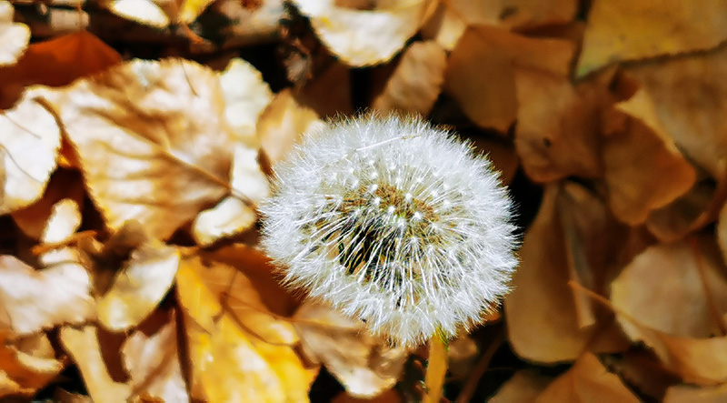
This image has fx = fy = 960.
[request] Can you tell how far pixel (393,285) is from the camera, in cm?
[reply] Around 17.0 cm.
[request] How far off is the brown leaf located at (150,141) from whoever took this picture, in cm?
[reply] I'd say 17.9 cm.
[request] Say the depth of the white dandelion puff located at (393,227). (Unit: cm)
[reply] The camera is 16.8 cm from the white dandelion puff located at (393,227).
